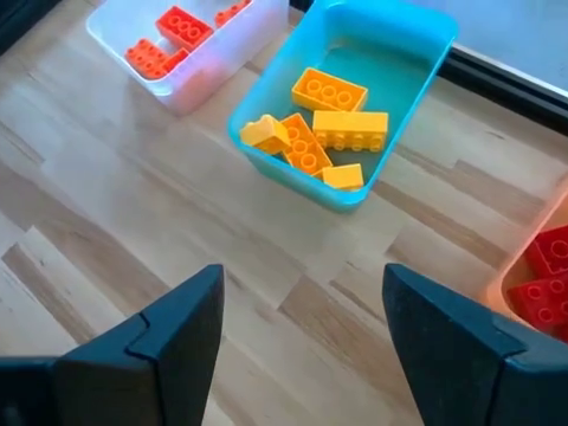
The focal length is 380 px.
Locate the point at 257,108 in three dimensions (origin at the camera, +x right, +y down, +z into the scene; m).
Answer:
(-0.024, -0.092, 0.337)

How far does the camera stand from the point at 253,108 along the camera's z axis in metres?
0.334

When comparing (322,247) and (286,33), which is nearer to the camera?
(322,247)

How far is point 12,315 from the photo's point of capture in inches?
13.65

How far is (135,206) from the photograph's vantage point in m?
0.373

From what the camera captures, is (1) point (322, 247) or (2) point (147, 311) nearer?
(2) point (147, 311)

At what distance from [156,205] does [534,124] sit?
36.0cm

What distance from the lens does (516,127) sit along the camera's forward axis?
14.08 inches

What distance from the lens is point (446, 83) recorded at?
38.2 cm

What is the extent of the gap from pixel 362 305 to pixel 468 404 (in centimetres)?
25.3

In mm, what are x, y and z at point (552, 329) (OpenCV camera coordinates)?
(195, 85, 283)

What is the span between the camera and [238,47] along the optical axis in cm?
39.6

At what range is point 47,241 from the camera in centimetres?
37.0

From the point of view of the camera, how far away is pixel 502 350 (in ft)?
0.204

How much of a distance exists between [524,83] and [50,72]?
0.512 metres

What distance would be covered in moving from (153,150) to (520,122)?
355 mm

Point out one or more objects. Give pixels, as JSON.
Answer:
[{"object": "clear bin", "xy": [187, 83]}]

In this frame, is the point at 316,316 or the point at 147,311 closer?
the point at 147,311
